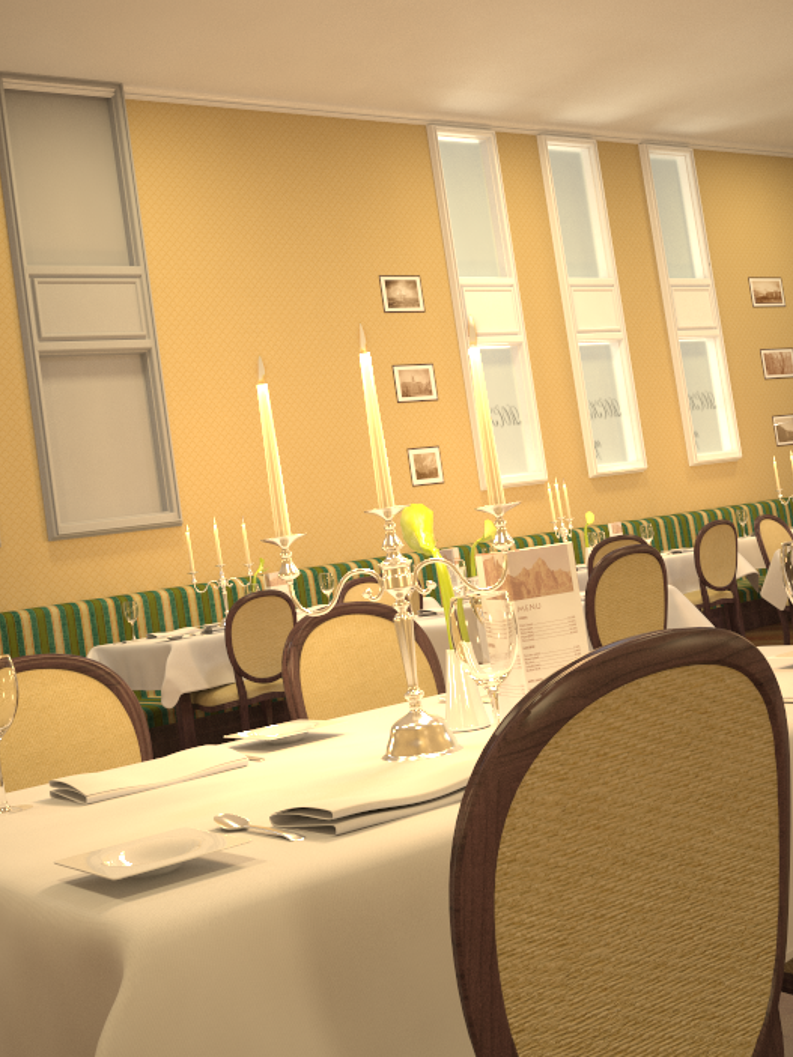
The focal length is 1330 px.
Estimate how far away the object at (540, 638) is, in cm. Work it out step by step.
Edge pixels: (480, 553), (508, 707)
Physical size ≈ 24.8 cm
Size in the image = √((508 - 480)² + (707 - 553)²) = 157 px
Depth = focal length × physical size / size in the image = 1330 × 24.8 / 157 = 210.1 cm
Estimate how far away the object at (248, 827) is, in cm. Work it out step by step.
Edge pixels: (214, 820), (301, 834)
Physical size ≈ 10.2 cm
Size in the image = √((301 - 214)² + (834 - 820)²) = 88 px
Depth = focal length × physical size / size in the image = 1330 × 10.2 / 88 = 154.2 cm
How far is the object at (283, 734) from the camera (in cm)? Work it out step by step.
Edge pixels: (227, 741), (329, 724)
Physical size ≈ 18.0 cm
Size in the image = √((329 - 227)² + (741 - 724)²) = 103 px
Depth = focal length × physical size / size in the image = 1330 × 18.0 / 103 = 232.4 cm
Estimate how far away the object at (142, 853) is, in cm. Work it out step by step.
Edge pixels: (58, 863), (250, 837)
Physical size ≈ 20.5 cm
Size in the image = √((250 - 58)² + (863 - 837)²) = 194 px
Depth = focal length × physical size / size in the image = 1330 × 20.5 / 194 = 140.5 cm
